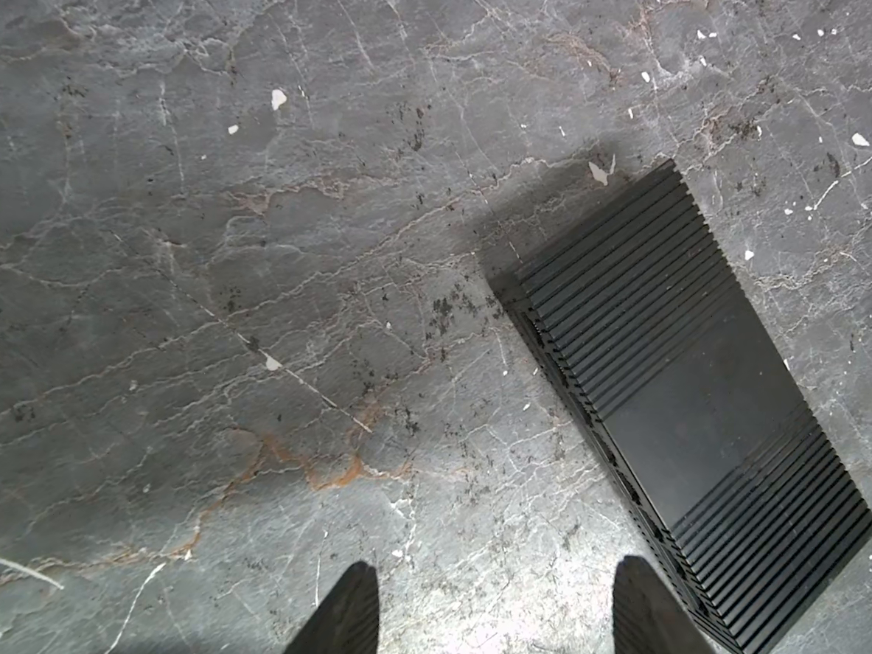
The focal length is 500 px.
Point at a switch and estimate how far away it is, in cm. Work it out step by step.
Location: (687, 413)
Opposite edges: (580, 221), (812, 604)
Apparent size = √((812 − 580)² + (604 − 221)²) = 448 px
Physical size ≈ 13.9 cm
Distance from the camera = focal length × physical size / apparent size = 500 × 13.9 / 448 = 15.5 cm
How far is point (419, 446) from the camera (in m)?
0.16
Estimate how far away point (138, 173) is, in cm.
14.7
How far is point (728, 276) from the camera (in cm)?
16.3
